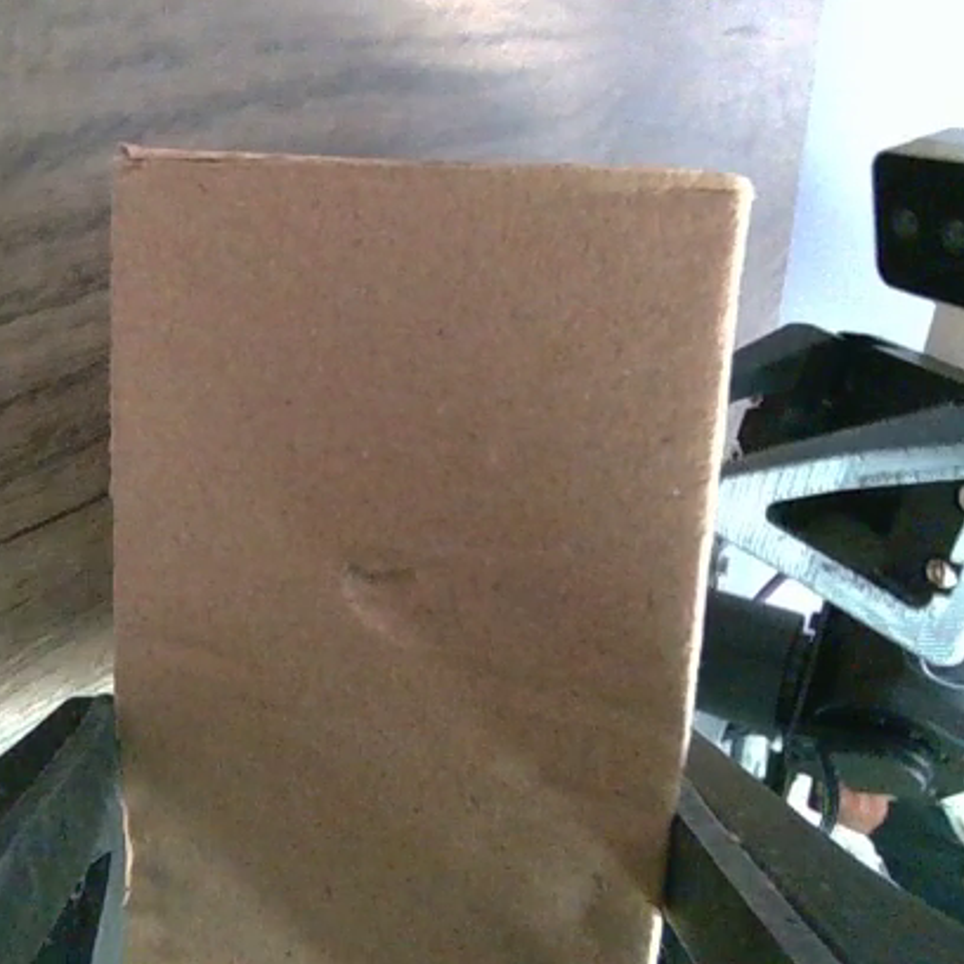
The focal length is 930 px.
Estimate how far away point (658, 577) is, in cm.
7.2
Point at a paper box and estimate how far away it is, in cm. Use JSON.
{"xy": [417, 405], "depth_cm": 7.3}
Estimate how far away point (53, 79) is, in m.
0.125
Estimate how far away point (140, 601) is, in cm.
8.1
